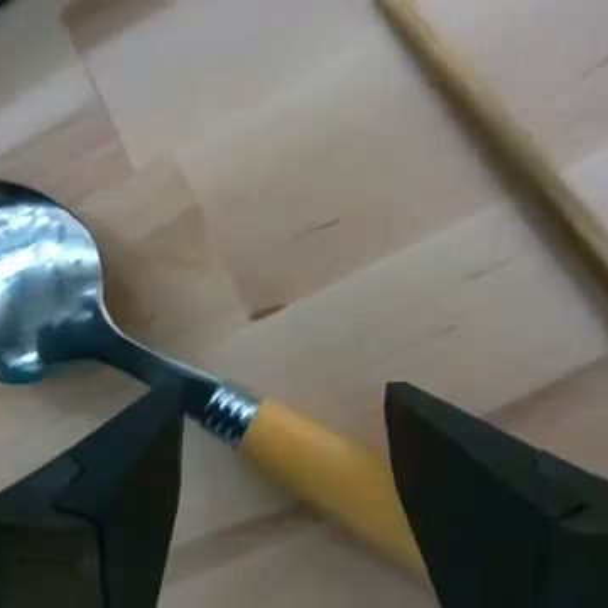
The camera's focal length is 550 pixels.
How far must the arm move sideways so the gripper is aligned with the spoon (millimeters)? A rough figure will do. 59 mm to the left
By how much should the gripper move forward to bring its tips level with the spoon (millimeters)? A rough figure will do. about 16 mm
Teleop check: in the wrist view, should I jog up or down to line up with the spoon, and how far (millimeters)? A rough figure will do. 25 mm up
